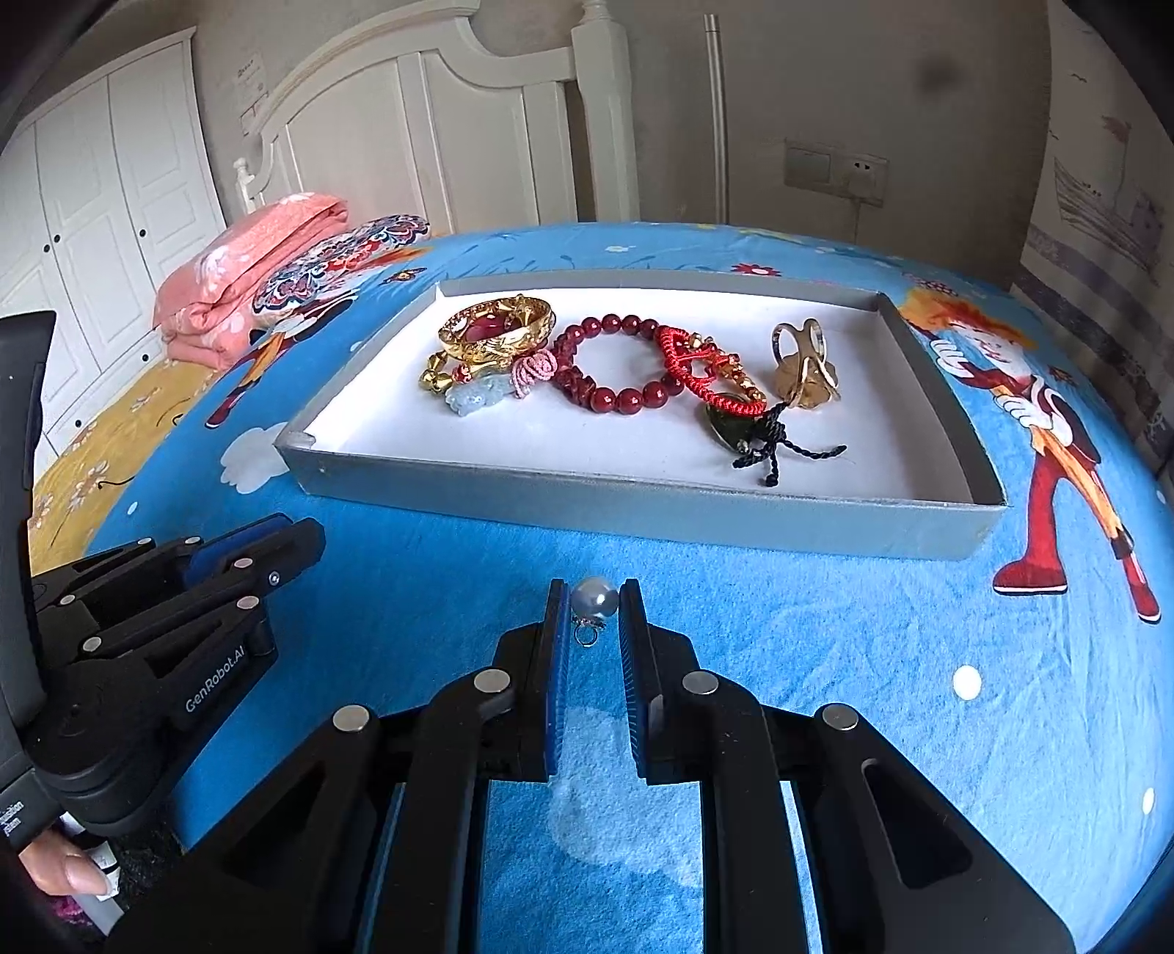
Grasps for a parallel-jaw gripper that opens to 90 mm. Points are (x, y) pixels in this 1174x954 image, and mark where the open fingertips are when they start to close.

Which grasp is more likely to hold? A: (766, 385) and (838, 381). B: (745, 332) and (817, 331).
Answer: A

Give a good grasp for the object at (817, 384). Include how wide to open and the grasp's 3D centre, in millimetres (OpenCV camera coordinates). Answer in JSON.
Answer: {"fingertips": [[759, 384], [842, 379]], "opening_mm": 45, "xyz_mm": [98, -48, 190]}

